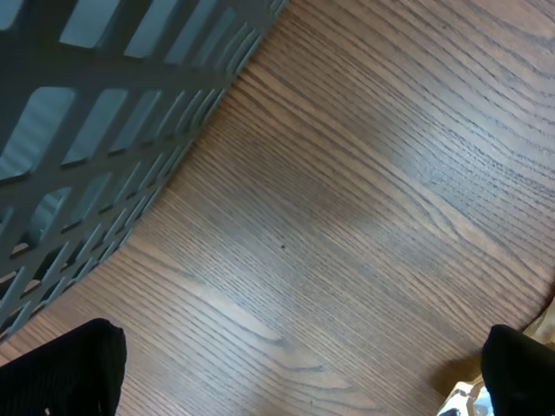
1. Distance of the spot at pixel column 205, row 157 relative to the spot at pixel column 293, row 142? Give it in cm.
About 6.7 centimeters, straight-line.
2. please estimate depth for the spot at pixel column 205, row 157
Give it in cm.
It's 28.2 centimeters away.
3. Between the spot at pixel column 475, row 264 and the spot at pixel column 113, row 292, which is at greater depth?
That's the spot at pixel column 113, row 292.
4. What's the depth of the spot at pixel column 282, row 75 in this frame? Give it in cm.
25.6 centimeters or so.
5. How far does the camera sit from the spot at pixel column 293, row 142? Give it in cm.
That's 26.6 centimeters.
